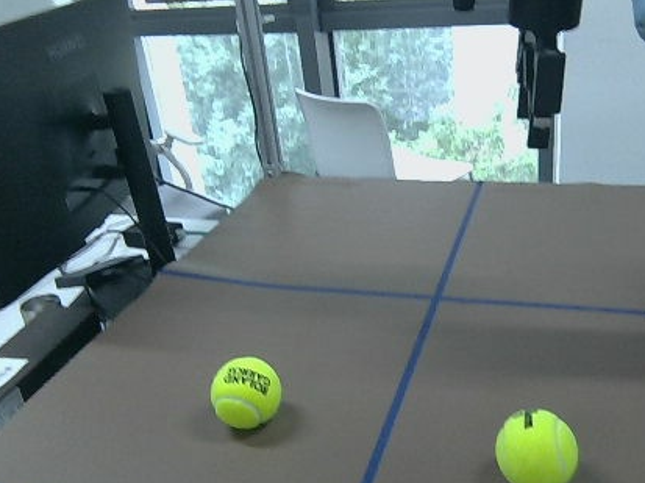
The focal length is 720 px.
How far back from the lens is pixel 578,188? [centimeters] A rough figure will do. Return JSON.
Answer:
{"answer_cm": 118}
How far back from the lens is pixel 497,241? [centimeters] A rough figure will do. Return JSON.
Answer:
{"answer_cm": 103}
How far back from the lens is pixel 114,393? [centimeters] A rough figure will do. Return JSON.
Answer:
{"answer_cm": 81}
How far back from the lens is pixel 57,72? [centimeters] A rough figure will do. Return JSON.
Answer:
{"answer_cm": 104}
How far back from the lens is pixel 72,411? [centimeters] A rough figure will do. Return JSON.
Answer:
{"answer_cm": 79}
How far back from the lens is pixel 342,189? [centimeters] A rough figure will do. Return JSON.
Answer:
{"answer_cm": 128}
If you stretched a string from pixel 578,188 straight to pixel 342,189, how long would it be? [centimeters] A rough figure will do. Return JSON.
Answer:
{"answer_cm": 40}
Find the depth of pixel 636,446. [centimeters] A rough figure will do. Return JSON.
Answer:
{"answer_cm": 64}
